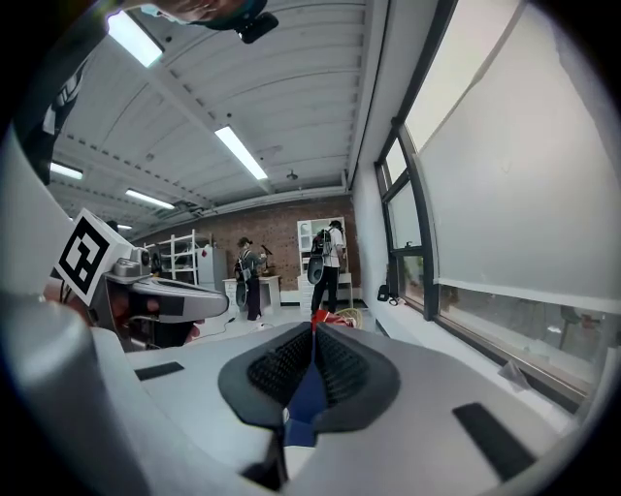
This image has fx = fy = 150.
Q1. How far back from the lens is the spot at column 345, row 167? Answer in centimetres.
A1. roughly 291.4 centimetres

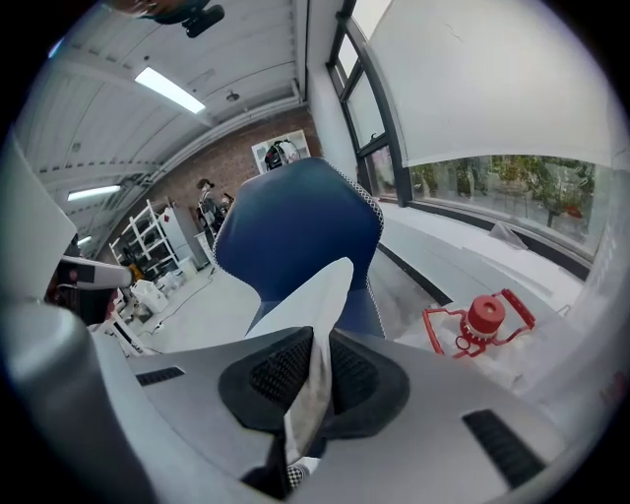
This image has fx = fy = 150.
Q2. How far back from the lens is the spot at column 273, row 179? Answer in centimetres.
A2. roughly 37.4 centimetres

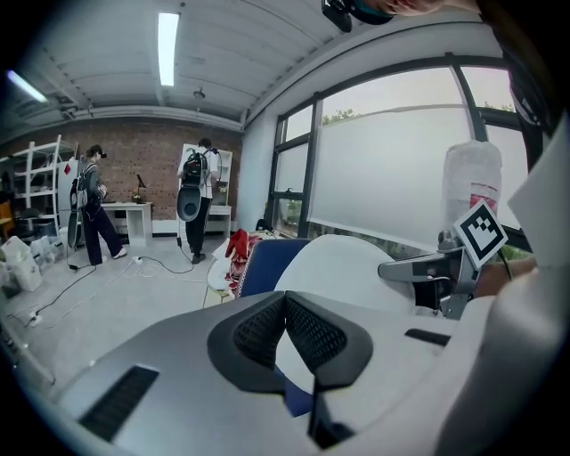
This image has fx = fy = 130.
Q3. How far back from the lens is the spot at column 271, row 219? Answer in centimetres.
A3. roughly 260.1 centimetres

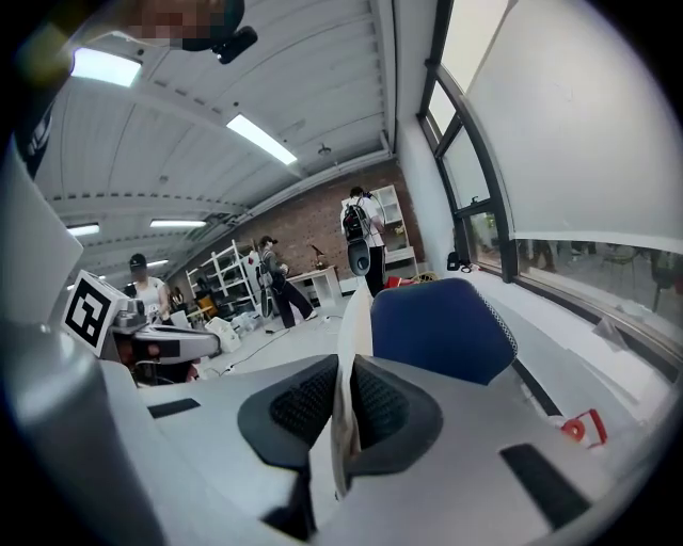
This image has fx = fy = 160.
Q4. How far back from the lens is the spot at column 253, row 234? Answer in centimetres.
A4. roughly 396.5 centimetres

